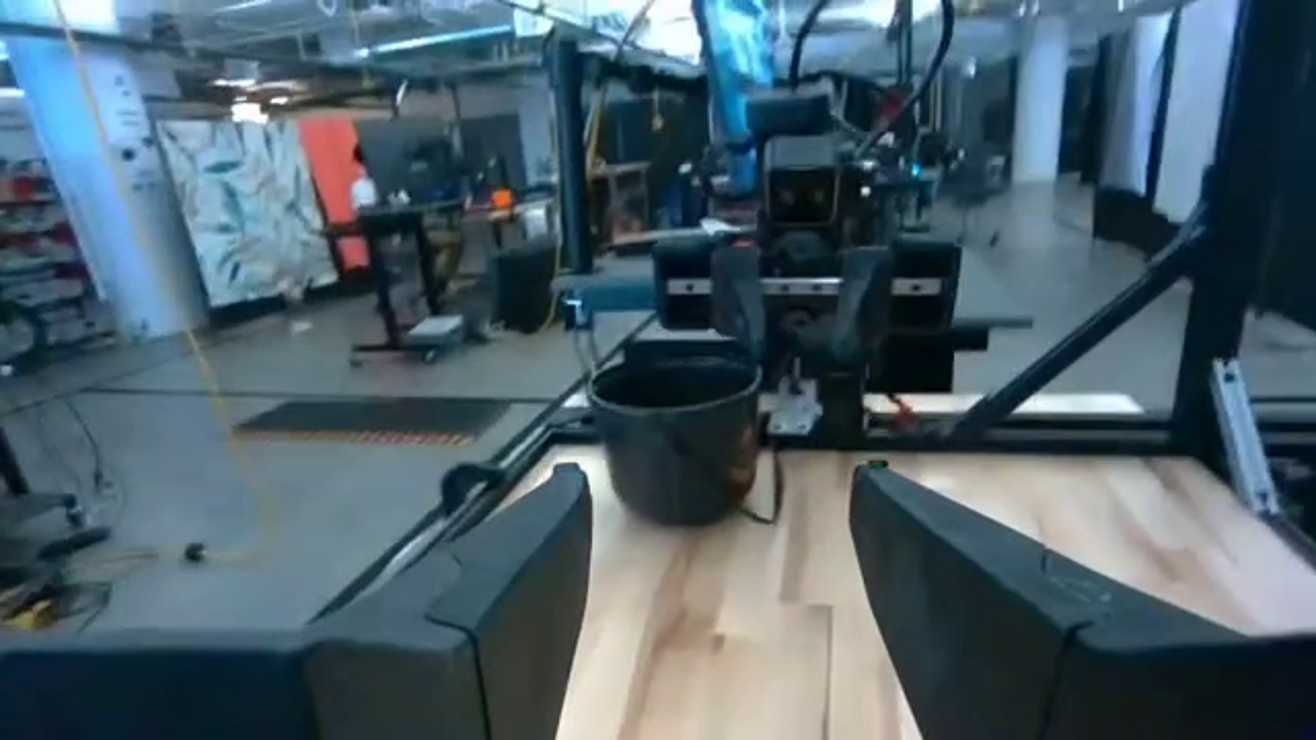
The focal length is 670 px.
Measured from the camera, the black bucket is 24 inches away.
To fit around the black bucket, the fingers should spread 6 inches.
